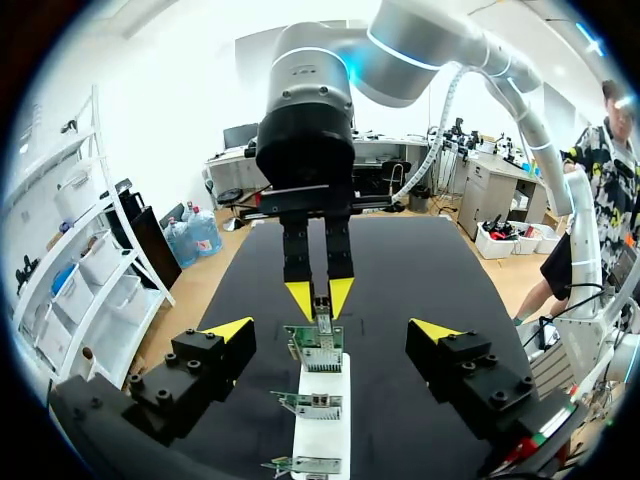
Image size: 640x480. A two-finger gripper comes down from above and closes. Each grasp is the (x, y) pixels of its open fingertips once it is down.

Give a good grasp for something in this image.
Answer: [[271, 323], [352, 324]]

